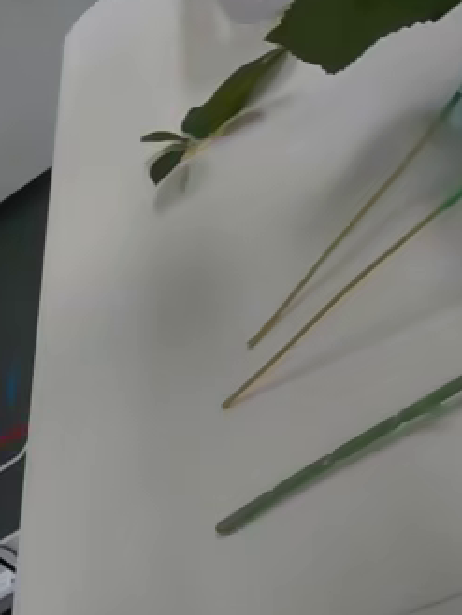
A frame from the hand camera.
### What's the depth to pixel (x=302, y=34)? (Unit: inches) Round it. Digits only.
16

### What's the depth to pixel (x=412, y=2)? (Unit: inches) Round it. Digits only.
17

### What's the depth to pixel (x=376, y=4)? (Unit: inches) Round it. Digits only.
16

